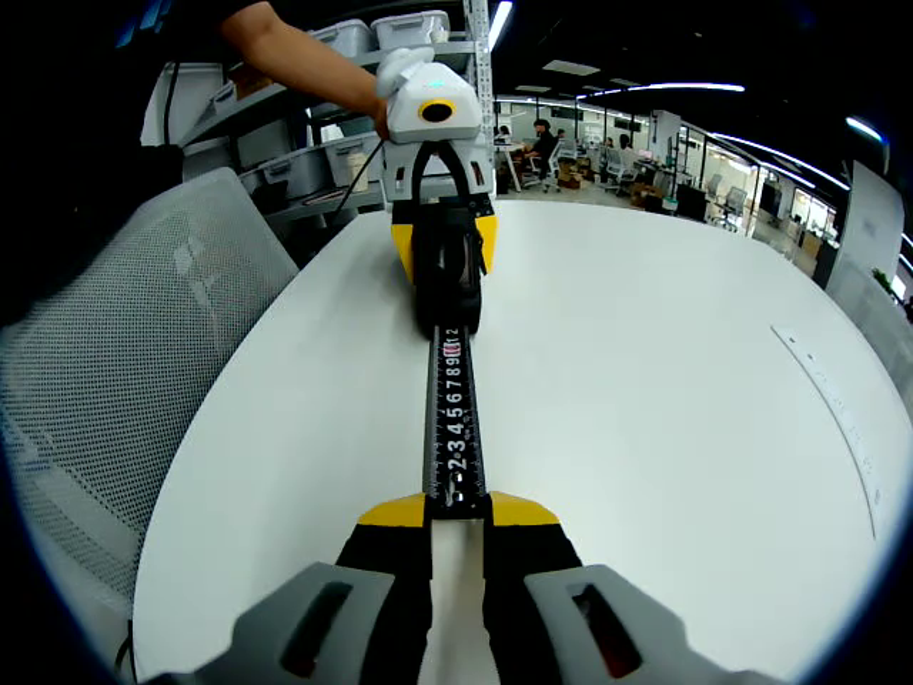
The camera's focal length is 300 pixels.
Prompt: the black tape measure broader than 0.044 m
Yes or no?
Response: no

